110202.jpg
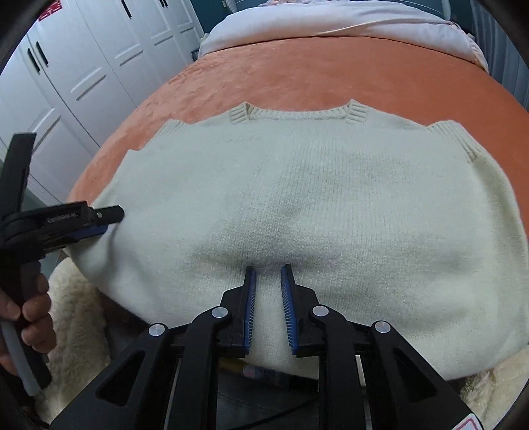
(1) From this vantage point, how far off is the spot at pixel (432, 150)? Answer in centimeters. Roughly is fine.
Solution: 14
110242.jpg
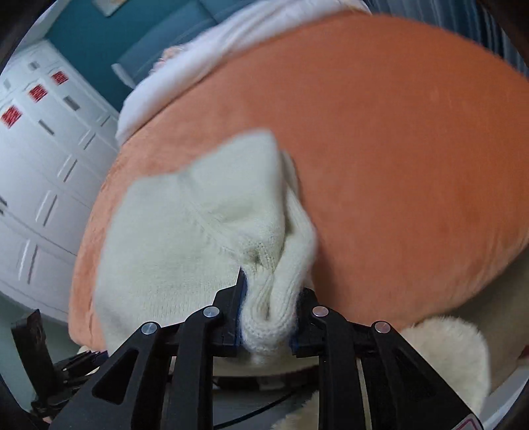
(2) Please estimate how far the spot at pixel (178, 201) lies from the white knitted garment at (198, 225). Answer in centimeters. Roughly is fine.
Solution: 4
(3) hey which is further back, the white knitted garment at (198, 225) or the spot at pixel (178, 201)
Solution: spot at pixel (178, 201)
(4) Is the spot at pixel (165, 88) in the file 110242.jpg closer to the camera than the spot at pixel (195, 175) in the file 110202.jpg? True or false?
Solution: False.
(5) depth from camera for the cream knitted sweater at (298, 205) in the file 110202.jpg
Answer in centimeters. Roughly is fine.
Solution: 13
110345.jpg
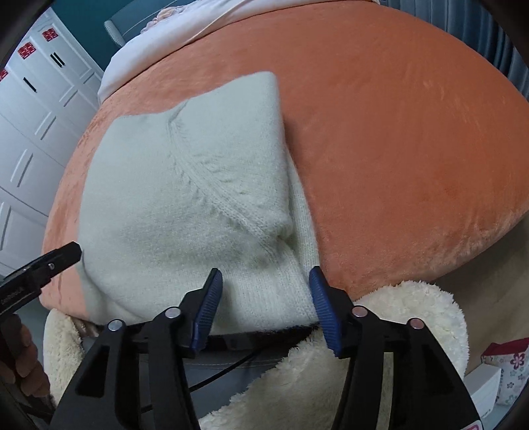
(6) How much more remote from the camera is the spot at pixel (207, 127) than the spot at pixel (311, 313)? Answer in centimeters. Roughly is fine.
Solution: 5
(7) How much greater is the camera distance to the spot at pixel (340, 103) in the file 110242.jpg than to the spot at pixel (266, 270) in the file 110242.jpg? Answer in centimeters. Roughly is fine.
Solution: 12
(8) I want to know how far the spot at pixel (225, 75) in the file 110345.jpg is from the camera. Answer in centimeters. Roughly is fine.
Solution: 30
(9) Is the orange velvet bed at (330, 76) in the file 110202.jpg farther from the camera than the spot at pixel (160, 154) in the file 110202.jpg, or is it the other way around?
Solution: orange velvet bed at (330, 76) in the file 110202.jpg
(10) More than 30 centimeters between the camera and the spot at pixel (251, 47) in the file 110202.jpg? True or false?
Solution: True.
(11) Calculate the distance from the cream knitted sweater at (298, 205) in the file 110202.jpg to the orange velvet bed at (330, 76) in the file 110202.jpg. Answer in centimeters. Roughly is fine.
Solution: 32
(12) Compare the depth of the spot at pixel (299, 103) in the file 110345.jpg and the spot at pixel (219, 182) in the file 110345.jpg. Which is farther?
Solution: spot at pixel (299, 103) in the file 110345.jpg
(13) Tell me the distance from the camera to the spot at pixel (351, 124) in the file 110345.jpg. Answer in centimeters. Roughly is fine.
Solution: 18
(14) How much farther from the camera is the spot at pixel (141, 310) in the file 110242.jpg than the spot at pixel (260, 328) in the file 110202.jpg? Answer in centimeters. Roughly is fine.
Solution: 2
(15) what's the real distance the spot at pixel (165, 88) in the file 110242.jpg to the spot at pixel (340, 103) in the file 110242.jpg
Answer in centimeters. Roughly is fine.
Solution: 95
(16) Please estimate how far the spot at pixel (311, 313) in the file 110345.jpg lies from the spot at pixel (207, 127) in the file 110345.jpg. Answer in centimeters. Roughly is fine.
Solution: 16
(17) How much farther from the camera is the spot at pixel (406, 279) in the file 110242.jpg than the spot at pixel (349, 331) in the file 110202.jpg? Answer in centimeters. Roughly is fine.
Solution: 5
